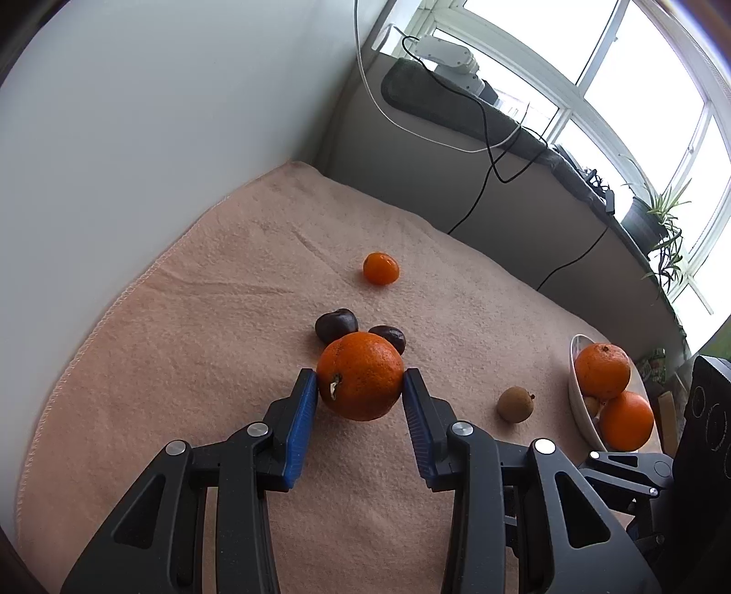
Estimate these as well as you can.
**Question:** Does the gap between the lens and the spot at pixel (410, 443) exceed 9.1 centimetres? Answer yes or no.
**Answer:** yes

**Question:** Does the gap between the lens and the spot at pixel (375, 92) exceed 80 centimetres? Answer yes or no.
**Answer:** no

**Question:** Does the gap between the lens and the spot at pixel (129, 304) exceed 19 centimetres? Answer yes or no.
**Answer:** no

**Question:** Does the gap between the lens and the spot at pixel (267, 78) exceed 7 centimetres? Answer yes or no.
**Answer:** yes

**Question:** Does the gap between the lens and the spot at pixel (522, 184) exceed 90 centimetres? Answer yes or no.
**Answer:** no

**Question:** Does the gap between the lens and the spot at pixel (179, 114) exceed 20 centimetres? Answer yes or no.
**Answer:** no

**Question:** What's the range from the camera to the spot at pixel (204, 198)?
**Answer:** 16.9 centimetres

